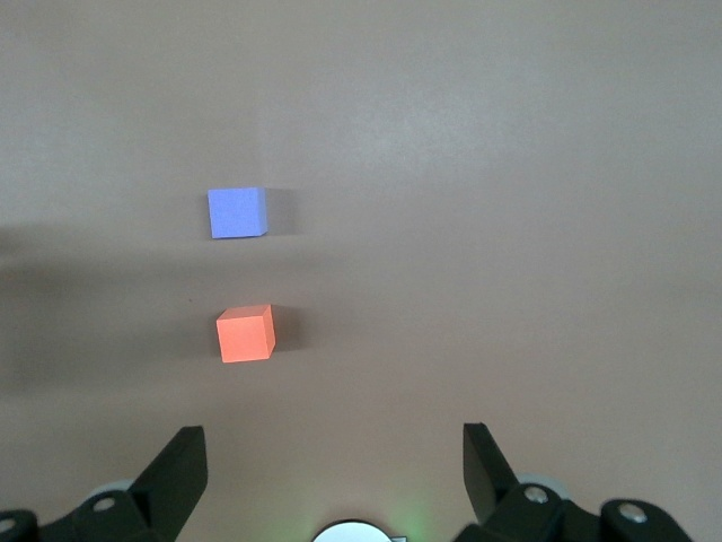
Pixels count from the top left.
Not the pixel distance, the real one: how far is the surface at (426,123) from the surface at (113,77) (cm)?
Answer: roughly 41.7 cm
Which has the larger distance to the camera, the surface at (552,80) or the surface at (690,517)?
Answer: the surface at (690,517)
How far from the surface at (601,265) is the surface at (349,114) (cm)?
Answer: roughly 42.8 cm
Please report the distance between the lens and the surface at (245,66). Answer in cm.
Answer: roughly 56.8 cm
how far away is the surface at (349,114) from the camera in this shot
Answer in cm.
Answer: roughly 58.7 cm
